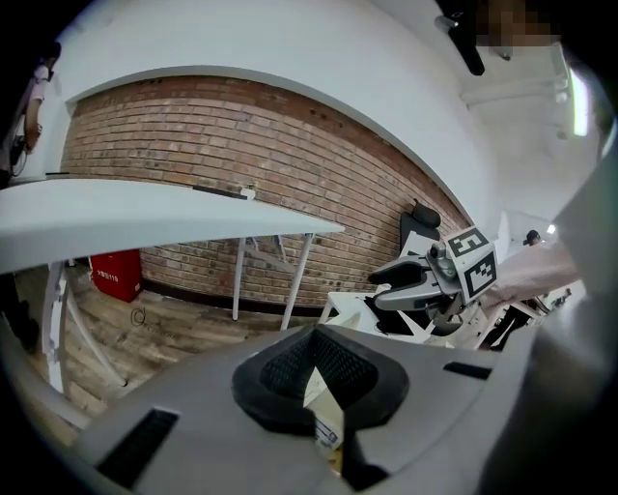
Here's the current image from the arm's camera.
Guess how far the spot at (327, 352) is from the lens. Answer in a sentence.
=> The distance from the camera to the spot at (327, 352) is 86 mm.
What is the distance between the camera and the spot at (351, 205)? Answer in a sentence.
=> The spot at (351, 205) is at a depth of 923 mm.
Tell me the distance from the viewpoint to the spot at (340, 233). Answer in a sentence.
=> The distance from the camera to the spot at (340, 233) comes out to 963 mm.
